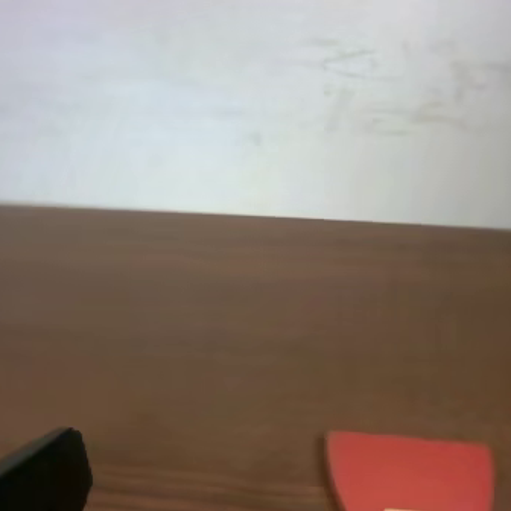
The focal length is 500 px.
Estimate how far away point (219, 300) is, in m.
0.457
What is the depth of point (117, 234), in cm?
56.7
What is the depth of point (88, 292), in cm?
45.8
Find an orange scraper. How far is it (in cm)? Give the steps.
Pixel: (412, 484)
Edges: (334, 487), (492, 499)
Apparent size = √((492 − 334)² + (499 − 487)²) = 158 px
Actual size ≈ 8.7 cm
Distance = focal length × actual size ÷ apparent size = 500 × 8.7 ÷ 158 = 27.5 cm
